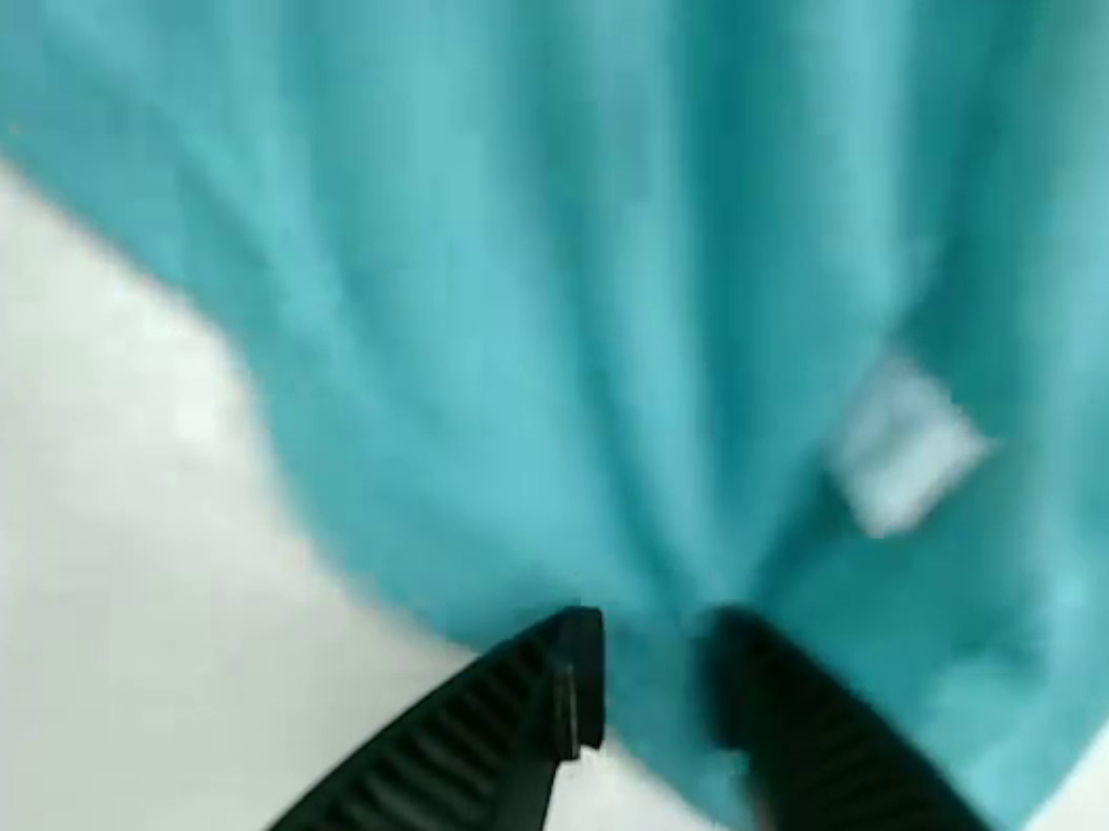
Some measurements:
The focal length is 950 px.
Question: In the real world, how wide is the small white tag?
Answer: 0.019 meters

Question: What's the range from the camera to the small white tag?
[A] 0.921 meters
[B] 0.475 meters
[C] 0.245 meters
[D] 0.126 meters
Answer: [D] 0.126 meters

